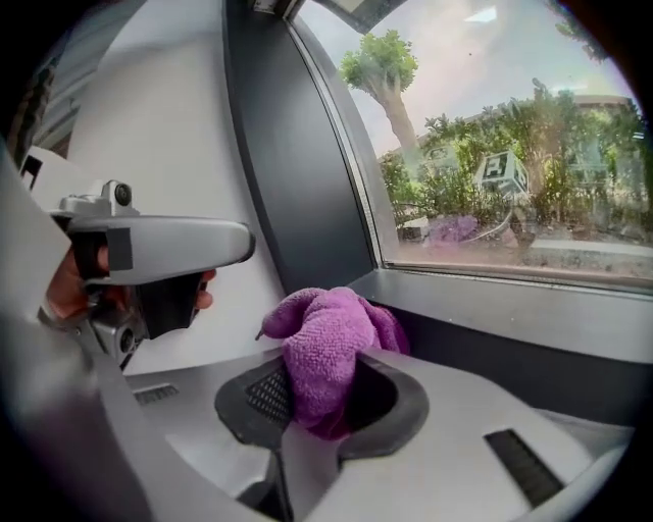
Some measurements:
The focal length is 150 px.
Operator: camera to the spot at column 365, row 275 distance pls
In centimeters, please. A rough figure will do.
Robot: Somewhere near 19 centimeters.
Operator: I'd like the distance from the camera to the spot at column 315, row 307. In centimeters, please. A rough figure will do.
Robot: That's 9 centimeters.
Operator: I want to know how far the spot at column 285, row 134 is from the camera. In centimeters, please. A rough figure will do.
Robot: It's roughly 13 centimeters from the lens.
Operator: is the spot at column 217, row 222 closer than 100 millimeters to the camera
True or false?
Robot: True.
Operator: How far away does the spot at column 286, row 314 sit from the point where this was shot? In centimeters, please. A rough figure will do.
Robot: Around 10 centimeters.
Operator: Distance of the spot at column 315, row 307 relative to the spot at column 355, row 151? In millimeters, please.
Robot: Straight line: 200 millimeters.
